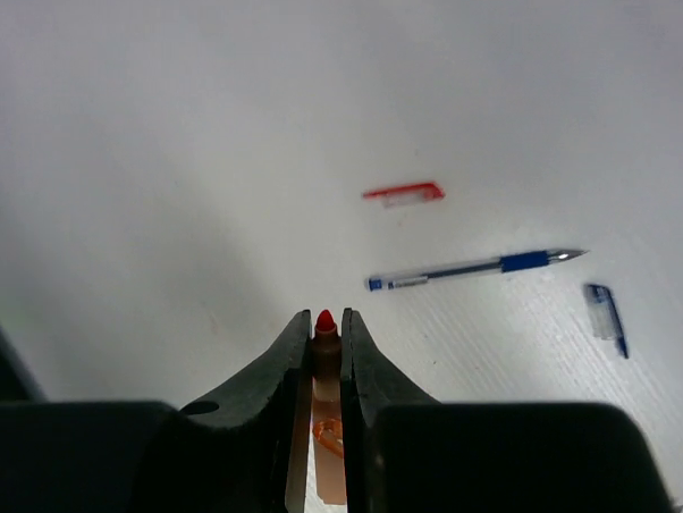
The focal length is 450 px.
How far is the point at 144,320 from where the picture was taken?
280 mm

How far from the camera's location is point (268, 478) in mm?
63

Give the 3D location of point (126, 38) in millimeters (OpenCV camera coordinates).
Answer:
(-132, -134, 276)

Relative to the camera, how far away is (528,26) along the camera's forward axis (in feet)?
0.860

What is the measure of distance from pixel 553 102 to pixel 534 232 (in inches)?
3.02

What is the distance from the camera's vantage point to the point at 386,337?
0.272 meters

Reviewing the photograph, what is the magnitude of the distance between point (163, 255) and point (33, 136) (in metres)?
0.112

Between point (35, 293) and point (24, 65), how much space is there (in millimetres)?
143

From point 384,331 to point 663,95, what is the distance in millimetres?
214

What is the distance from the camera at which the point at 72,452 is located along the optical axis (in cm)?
3.2

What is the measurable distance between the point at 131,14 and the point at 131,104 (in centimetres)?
5.5

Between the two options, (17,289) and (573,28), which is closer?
(573,28)

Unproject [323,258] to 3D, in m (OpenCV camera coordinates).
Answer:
(-0.011, 0.001, 0.273)

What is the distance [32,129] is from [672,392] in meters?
0.424

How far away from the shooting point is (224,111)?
0.274 m

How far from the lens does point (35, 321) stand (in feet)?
0.935

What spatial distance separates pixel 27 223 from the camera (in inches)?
11.15

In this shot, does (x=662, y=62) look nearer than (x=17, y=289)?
Yes

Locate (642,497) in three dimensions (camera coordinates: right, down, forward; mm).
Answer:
(20, 16, 29)

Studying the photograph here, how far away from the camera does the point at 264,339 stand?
27.6 cm
